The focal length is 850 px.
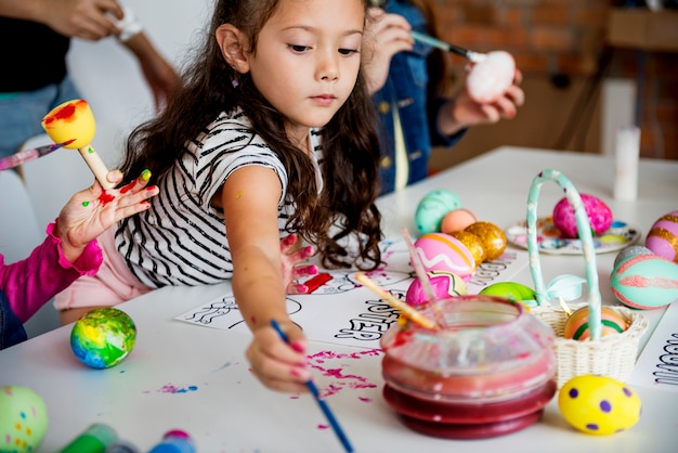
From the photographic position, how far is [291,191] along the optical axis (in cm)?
121

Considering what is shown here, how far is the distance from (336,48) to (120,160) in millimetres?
615

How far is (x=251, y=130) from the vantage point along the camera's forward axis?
1172 millimetres

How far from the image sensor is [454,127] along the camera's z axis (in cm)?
212

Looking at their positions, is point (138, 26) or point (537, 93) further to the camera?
point (537, 93)

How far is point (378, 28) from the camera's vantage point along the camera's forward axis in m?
1.73

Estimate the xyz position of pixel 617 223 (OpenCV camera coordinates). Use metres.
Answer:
(0.48, 0.00, 1.46)

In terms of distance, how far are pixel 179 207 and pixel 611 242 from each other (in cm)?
69

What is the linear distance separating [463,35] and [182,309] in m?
2.86

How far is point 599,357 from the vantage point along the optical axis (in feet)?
2.79

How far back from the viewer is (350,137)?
55.4 inches

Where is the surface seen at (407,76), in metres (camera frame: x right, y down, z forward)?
(0.17, -0.37, 2.10)

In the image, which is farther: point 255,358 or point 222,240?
point 222,240

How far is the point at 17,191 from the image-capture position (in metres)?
1.53

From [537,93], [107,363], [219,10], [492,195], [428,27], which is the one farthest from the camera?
[537,93]

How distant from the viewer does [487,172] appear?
191 centimetres

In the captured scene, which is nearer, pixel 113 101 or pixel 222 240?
pixel 222 240

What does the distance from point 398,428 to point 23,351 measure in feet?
1.67

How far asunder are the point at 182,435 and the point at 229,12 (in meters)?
0.69

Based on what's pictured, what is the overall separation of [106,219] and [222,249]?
24cm

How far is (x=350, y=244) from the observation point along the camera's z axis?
1472mm

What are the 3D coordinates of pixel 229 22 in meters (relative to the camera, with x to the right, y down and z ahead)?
(-0.16, -0.30, 1.23)

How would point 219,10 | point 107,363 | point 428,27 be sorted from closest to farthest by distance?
point 107,363 → point 219,10 → point 428,27
